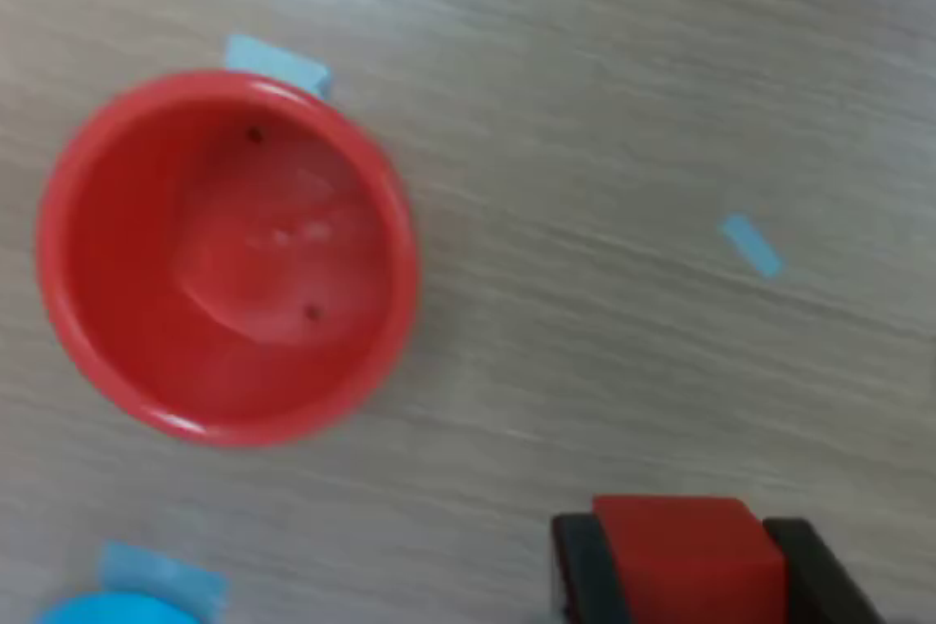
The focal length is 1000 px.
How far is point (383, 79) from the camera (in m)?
0.316
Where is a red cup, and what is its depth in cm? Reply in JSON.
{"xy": [228, 259], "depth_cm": 32.0}
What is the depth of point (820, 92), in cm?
31.3
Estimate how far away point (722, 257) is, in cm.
32.3
